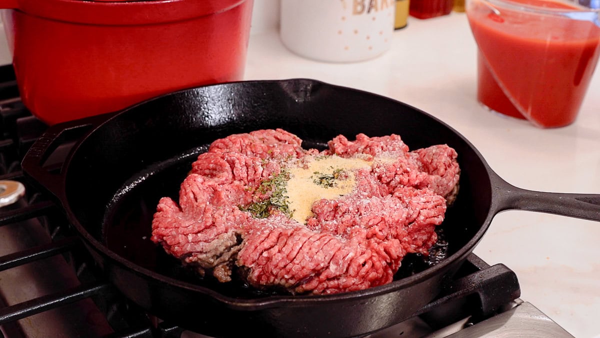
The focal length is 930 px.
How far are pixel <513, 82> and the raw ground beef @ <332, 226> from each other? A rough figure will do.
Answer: 12 inches
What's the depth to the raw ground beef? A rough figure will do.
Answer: 23 inches
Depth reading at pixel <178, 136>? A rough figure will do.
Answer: 29 inches
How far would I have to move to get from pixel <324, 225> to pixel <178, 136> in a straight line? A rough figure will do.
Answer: 7 inches
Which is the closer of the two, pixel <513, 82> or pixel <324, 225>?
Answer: Pixel <324, 225>
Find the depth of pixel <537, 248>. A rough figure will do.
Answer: 26 inches
